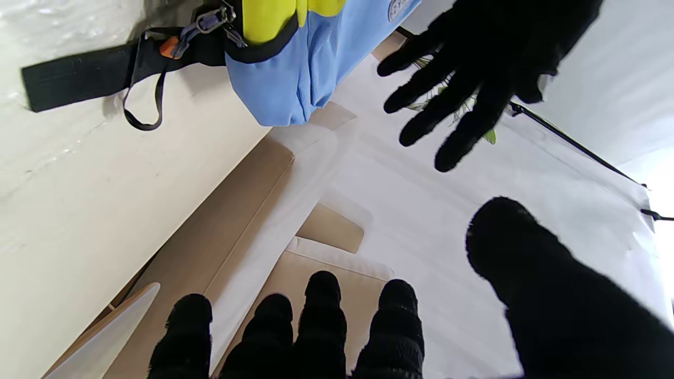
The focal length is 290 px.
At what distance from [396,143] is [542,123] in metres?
0.695

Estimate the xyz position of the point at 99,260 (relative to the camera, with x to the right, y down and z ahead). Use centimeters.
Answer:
(-22.6, 7.1, 28.4)

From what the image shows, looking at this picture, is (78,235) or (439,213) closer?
(78,235)

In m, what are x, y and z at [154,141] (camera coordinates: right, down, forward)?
(-0.150, -0.042, 0.251)

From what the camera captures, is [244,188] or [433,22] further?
[244,188]

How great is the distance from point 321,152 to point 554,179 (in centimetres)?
76.0

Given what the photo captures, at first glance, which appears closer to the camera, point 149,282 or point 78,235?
point 78,235

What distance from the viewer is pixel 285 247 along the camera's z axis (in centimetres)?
54.3

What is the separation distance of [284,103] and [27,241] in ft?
0.661

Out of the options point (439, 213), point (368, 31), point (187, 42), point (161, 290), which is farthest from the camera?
point (439, 213)

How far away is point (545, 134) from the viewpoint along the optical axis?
1.026 m

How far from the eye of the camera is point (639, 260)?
0.808 m

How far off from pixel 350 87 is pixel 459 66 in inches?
24.05

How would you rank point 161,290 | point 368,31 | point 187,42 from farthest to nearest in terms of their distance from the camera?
1. point 161,290
2. point 368,31
3. point 187,42

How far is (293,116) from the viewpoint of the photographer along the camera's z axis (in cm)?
26.9

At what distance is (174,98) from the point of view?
0.791 ft

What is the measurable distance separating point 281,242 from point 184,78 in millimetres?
364

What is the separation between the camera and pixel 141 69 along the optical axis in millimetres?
186

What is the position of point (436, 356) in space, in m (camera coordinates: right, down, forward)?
(0.194, 0.295, 0.503)

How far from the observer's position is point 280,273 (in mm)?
532

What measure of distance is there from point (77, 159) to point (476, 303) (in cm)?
65.2

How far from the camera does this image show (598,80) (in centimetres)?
94.5

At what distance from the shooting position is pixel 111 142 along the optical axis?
8.13 inches
